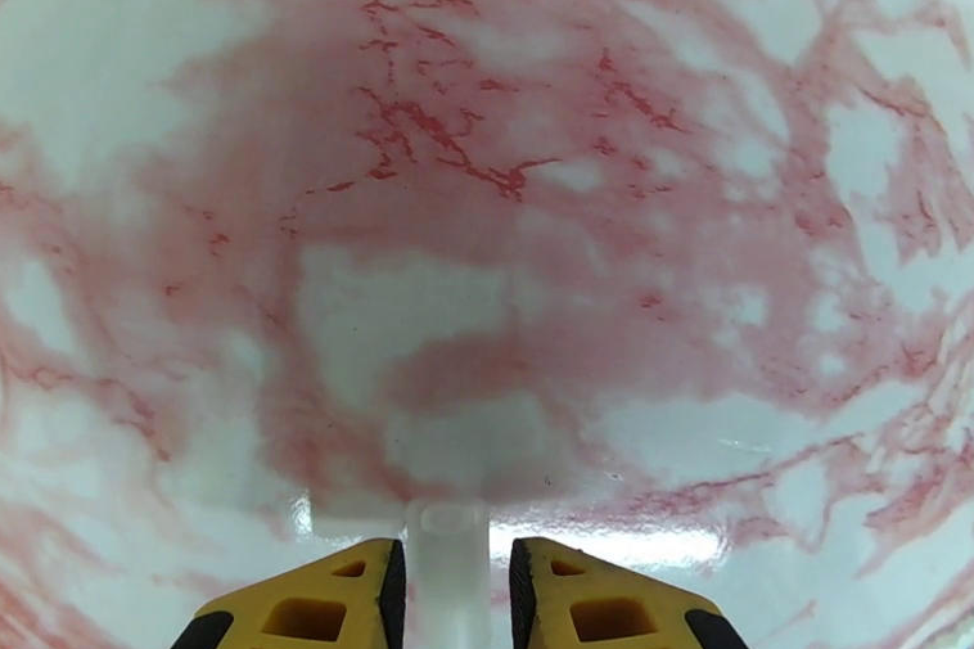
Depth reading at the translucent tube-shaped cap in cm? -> Approximately 10 centimeters.
